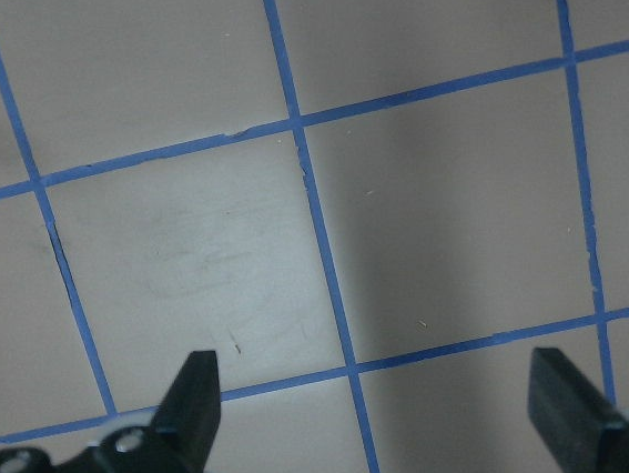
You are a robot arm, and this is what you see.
Along the camera's viewing axis, the point at (53, 456) is 53 centimetres out.
The range from the camera to the point at (140, 111) is 46 centimetres.
In camera coordinates, the point at (463, 138) has a depth of 45 centimetres.
The actual distance between the point at (620, 383) and the point at (298, 31) is close to 44 centimetres.
The depth offset of the point at (620, 383) relative to the point at (559, 452) is 37 centimetres.
